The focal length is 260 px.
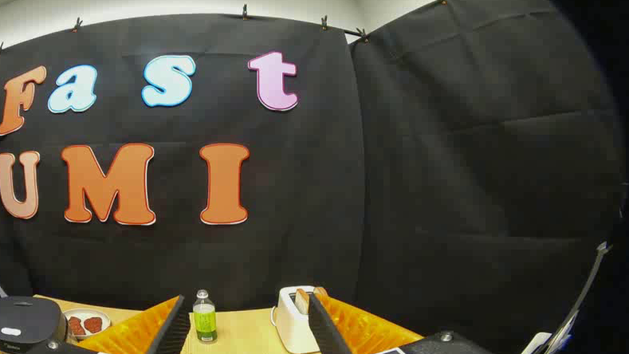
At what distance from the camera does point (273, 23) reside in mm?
928

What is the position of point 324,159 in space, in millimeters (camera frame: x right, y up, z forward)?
(42, 75, 998)

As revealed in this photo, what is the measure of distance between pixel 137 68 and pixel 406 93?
1030 millimetres

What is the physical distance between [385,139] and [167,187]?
2.800 feet

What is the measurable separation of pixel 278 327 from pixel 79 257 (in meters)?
0.789

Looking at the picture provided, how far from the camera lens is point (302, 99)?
96.7 cm

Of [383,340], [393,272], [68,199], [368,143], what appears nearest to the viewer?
[383,340]

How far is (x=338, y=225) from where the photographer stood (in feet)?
3.364

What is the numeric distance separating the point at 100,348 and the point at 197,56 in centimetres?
101.8

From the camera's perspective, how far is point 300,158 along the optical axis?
0.958 metres

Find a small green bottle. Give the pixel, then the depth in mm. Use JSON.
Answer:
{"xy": [204, 317], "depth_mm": 558}

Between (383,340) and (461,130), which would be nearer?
(383,340)

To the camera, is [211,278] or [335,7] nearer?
[211,278]

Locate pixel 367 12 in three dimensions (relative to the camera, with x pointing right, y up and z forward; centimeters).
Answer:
(39.7, 107.6, 119.0)

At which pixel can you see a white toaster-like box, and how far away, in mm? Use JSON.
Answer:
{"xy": [293, 323], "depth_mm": 552}

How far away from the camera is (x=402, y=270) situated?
2.874 feet

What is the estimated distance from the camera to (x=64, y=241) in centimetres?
57.5

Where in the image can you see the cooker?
(21,324)

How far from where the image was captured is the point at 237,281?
858 mm

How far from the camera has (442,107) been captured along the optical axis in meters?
0.795
